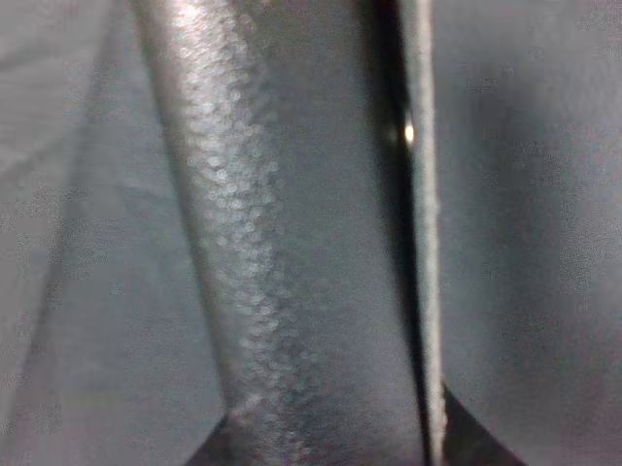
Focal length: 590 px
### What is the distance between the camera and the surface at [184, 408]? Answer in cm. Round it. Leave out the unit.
35

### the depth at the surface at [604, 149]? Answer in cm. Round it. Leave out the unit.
31

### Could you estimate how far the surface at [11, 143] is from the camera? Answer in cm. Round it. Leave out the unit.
32

